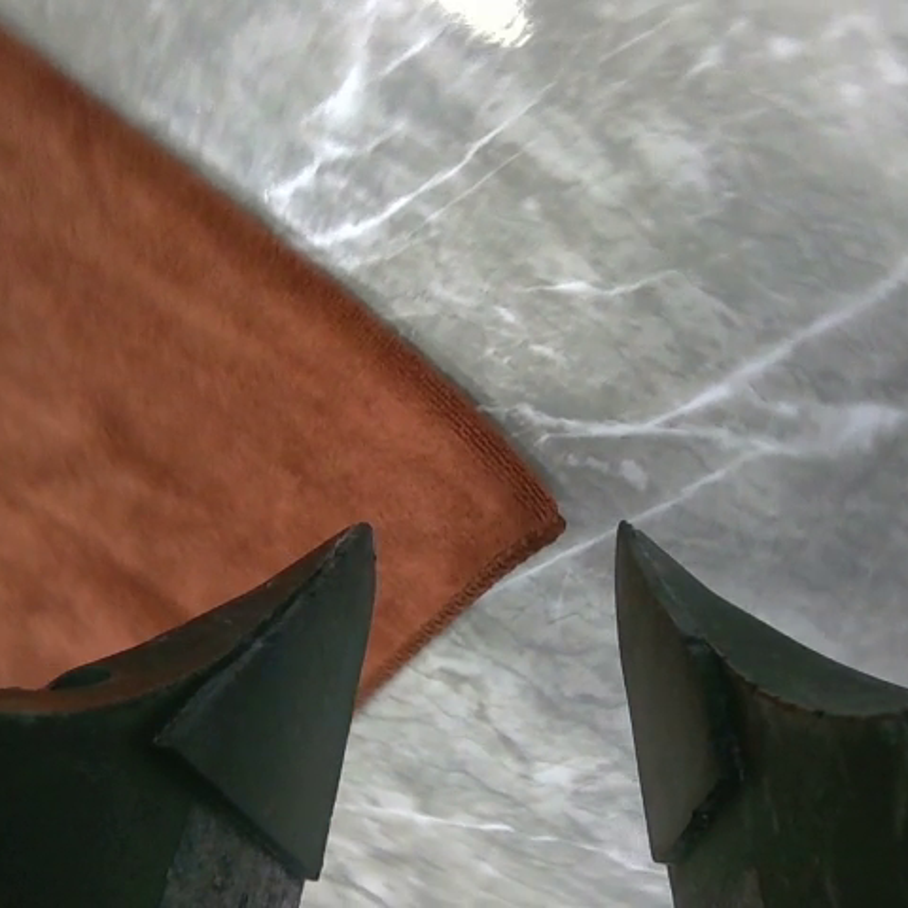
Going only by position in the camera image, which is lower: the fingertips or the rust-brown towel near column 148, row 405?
the fingertips
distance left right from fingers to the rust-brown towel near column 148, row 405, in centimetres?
left: 9
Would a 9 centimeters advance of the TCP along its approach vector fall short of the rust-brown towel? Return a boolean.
false
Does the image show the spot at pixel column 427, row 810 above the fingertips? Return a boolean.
false
